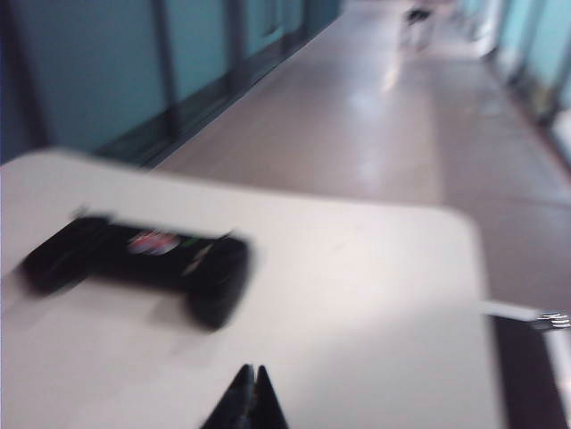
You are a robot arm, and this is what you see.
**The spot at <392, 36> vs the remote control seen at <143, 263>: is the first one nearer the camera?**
no

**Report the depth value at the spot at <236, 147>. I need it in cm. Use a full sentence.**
The distance between the lens and the spot at <236, 147> is 262.5 centimetres.

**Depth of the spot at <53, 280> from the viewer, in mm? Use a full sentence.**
The spot at <53, 280> appears at a camera distance of 408 millimetres.

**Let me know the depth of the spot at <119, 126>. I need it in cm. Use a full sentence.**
The spot at <119, 126> is at a depth of 202.0 centimetres.

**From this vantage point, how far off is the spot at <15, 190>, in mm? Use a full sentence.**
Seen from the camera, the spot at <15, 190> lies at a depth of 590 millimetres.

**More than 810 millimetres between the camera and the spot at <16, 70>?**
yes

